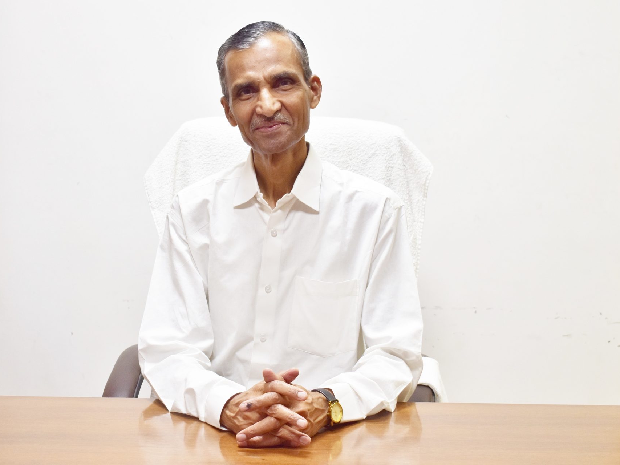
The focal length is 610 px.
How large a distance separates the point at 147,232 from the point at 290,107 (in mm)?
987

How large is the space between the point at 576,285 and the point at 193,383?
4.92 feet

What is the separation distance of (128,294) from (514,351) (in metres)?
1.32

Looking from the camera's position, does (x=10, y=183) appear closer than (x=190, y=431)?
No

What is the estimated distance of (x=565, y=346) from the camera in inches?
82.2

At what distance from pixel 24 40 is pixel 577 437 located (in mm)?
1902

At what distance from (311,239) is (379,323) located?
22 centimetres

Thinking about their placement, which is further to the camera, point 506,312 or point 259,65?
point 506,312

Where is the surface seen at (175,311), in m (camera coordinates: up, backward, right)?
(-0.16, -1.24, -0.27)

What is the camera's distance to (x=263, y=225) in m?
1.30

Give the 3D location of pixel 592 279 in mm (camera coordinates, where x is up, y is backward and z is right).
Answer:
(-158, -2058, 938)

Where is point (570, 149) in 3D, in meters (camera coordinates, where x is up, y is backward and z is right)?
(0.27, -2.00, 0.84)

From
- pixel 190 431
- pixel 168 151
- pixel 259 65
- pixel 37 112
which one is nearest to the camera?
pixel 190 431

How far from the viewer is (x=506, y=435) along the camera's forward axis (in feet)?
2.88

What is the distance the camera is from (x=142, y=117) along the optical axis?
198 cm

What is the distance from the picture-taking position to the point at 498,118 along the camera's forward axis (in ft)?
6.52

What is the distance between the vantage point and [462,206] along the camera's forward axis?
2.03 meters

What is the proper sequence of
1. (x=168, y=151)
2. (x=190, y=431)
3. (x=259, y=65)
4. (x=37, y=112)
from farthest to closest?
1. (x=37, y=112)
2. (x=168, y=151)
3. (x=259, y=65)
4. (x=190, y=431)

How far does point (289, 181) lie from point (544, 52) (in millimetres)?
1117

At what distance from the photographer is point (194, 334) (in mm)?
1239

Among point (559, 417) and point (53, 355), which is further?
point (53, 355)

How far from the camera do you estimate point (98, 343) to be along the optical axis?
2.08 m

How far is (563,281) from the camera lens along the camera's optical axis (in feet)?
6.75
